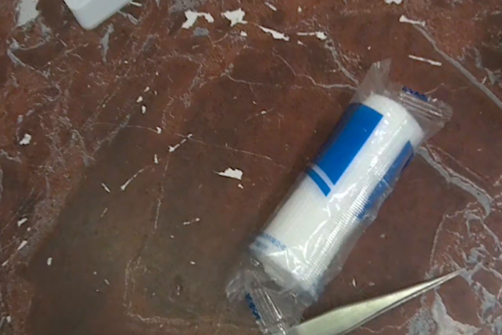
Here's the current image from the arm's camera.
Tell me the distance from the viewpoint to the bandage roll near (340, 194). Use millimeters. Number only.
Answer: 194
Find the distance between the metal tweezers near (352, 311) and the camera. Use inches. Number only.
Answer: 8.2
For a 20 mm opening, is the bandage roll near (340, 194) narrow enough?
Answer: Nope
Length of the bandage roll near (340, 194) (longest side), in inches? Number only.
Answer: 4.4
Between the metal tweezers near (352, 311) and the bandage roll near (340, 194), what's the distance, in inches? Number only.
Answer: 1.9
